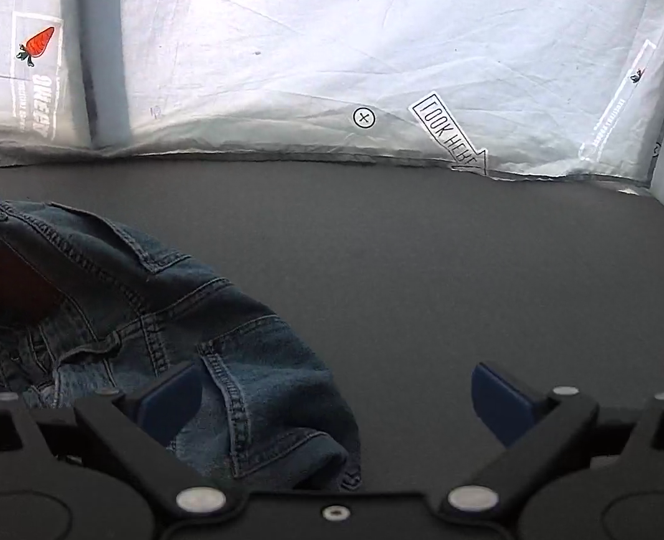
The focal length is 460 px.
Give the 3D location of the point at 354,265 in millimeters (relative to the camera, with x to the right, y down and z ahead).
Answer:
(22, -5, 456)

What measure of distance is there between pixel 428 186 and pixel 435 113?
0.365 ft

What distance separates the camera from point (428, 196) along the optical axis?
0.57m

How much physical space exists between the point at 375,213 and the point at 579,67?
1.226 ft

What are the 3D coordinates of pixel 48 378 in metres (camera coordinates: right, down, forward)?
(-0.185, 0.073, 0.257)

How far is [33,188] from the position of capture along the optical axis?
0.50m

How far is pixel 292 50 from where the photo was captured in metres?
0.52

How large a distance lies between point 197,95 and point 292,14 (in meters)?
0.16

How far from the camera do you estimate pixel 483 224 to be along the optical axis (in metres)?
0.53

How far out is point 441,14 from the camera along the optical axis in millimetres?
501

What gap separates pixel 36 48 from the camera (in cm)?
46.2

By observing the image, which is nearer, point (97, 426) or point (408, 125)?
point (97, 426)

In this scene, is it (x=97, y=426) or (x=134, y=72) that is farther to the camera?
(x=134, y=72)

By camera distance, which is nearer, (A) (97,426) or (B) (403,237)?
(A) (97,426)

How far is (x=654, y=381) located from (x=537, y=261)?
192 mm

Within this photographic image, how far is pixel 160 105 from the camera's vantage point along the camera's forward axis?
0.54 metres

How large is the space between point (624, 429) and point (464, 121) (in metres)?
0.60

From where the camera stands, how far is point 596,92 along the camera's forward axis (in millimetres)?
565

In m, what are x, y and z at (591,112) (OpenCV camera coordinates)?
(0.389, -0.232, 0.588)

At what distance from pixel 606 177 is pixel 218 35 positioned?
24.63 inches

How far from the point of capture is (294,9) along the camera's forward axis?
0.48m

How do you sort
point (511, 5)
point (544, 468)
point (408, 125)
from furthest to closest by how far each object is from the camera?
point (408, 125) → point (511, 5) → point (544, 468)

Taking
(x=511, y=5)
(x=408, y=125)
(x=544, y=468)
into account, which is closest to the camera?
(x=544, y=468)
